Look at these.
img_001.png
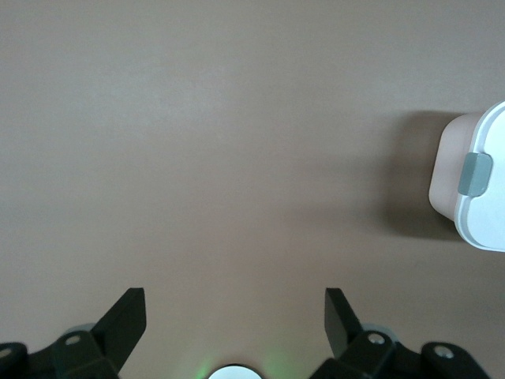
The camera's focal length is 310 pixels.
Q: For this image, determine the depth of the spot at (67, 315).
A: 715 millimetres
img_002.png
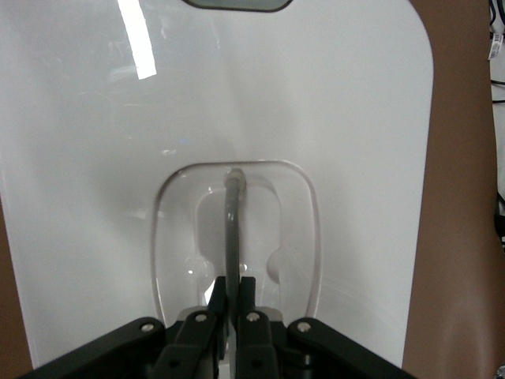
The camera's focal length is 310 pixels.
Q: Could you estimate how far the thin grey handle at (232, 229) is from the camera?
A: 151 millimetres
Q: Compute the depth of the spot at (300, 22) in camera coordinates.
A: 165 millimetres
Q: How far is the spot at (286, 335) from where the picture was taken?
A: 114 millimetres
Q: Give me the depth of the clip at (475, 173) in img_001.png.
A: 462 millimetres
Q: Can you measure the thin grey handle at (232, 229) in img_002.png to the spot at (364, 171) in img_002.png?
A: 96 millimetres
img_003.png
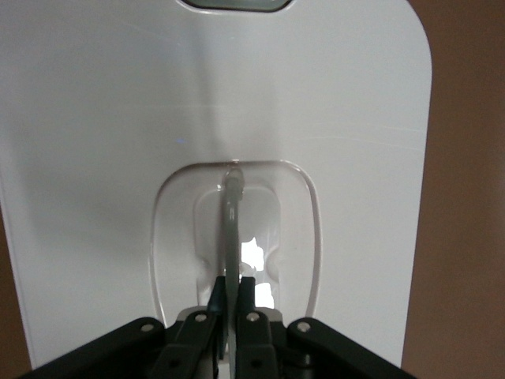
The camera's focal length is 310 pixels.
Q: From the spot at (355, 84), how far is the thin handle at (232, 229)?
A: 131 millimetres
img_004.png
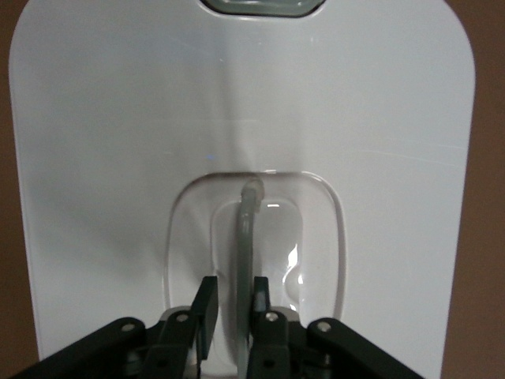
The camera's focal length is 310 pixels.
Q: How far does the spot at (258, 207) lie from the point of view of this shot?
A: 182 millimetres
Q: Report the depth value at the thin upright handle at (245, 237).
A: 174 millimetres
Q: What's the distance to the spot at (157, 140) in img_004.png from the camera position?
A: 172 millimetres
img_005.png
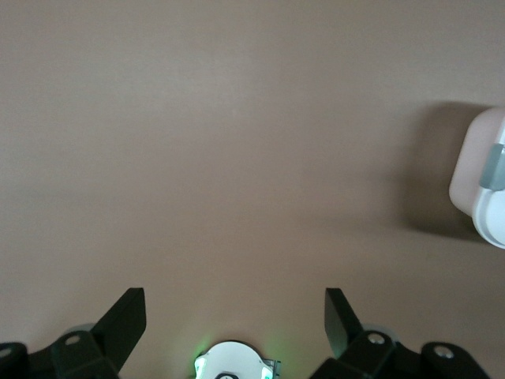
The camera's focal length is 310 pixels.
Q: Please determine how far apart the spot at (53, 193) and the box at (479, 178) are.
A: 867 millimetres
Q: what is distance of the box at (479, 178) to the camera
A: 489 millimetres
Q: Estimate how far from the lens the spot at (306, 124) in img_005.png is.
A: 601 millimetres
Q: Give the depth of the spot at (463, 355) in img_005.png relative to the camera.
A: 95 millimetres
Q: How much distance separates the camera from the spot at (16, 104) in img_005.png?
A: 674 millimetres
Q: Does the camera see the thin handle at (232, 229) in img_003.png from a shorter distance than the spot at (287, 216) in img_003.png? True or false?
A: true
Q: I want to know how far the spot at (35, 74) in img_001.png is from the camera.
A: 604 millimetres
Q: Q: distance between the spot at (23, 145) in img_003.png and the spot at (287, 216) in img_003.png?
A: 175 millimetres
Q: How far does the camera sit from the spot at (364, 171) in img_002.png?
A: 193 millimetres
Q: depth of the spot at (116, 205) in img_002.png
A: 184 millimetres
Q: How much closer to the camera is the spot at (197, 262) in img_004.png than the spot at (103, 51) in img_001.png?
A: 402 millimetres
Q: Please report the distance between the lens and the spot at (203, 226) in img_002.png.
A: 187 millimetres
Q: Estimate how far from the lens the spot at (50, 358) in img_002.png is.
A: 189 millimetres
